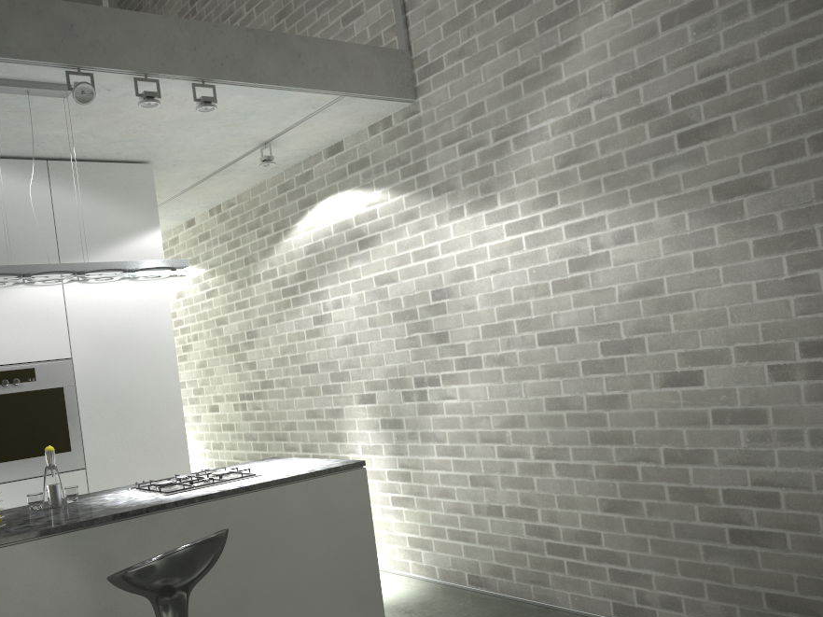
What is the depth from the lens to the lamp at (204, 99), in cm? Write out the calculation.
Opposite edges: (204, 82), (204, 112)
Real size across the line of sight: about 15.4 cm
Size in pixels = 112 - 82 = 30 px
Focal length: about 830 px
Distance from the camera = focal length * real size / size in pixels = 830 * 15.4 / 30 = 426.1 cm
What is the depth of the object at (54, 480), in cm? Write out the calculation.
Opposite edges: (51, 445), (55, 508)
Real size across the line of sight: about 28.9 cm
Size in pixels = sqrt((55 - 51)^2 + (508 - 445)^2) = 63 px
Distance from the camera = focal length * real size / size in pixels = 830 * 28.9 / 63 = 380.7 cm
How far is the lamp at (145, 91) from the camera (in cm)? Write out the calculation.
Opposite edges: (146, 77), (146, 108)
Real size across the line of sight: about 15.2 cm
Size in pixels = 108 - 77 = 31 px
Distance from the camera = focal length * real size / size in pixels = 830 * 15.2 / 31 = 407.0 cm
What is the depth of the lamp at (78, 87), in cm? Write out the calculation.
Opposite edges: (80, 70), (80, 104)
Real size across the line of sight: about 15.9 cm
Size in pixels = 104 - 70 = 34 px
Distance from the camera = focal length * real size / size in pixels = 830 * 15.9 / 34 = 388.1 cm
